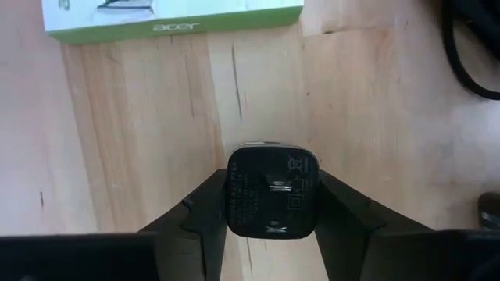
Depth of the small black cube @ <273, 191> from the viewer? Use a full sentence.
The camera sees the small black cube @ <273, 191> at a depth of 8.7 centimetres.
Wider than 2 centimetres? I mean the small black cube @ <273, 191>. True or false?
true
